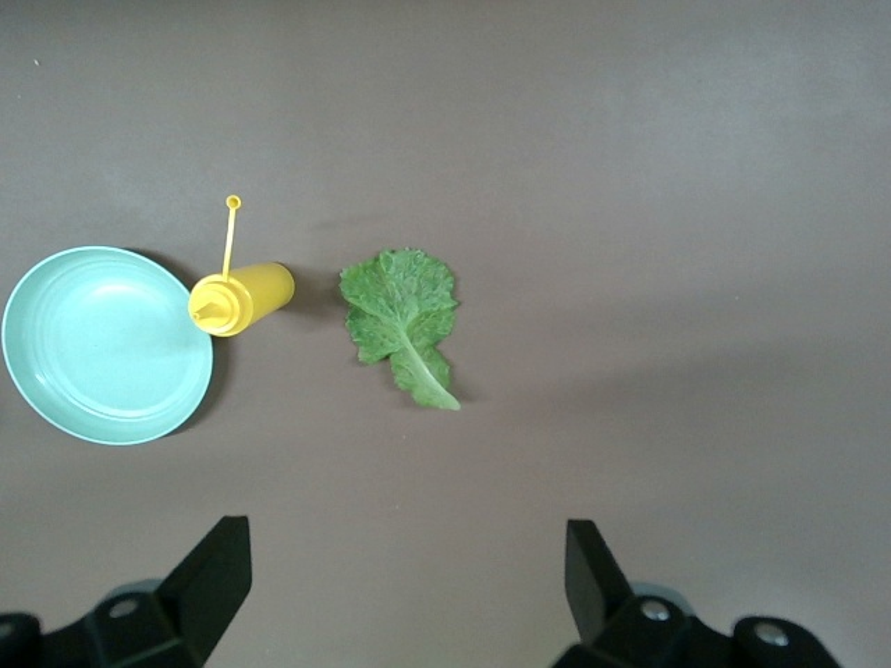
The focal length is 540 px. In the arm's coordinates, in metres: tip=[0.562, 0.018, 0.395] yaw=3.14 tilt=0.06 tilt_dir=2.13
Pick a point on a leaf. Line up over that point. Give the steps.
Leaf: at (397, 292)
Going straight down, the gripper lands at: (423, 334)
Offset right in the picture ≈ -0.025 m
Offset up in the picture ≈ 0.042 m
Picture right, in the arm's axes = (cos(yaw), sin(yaw)) = (cos(3.14), sin(3.14)) = (-1.000, 0.002)
Picture up, in the arm's axes = (-sin(yaw), cos(yaw)) = (-0.002, -1.000)
Move = offset right * picture right + offset up * picture up = -0.025 * (-1.000, 0.002) + 0.042 * (-0.002, -1.000) = (0.025, -0.042) m
Target = tip + move = (0.562, 0.018) + (0.025, -0.042) = (0.587, -0.024) m
Distance to move = sqrt(0.025^2 + (-0.042)^2) = 0.049 m
Lined up to begin with (within 0.02 m)? 0.049 >= 0.02, so no
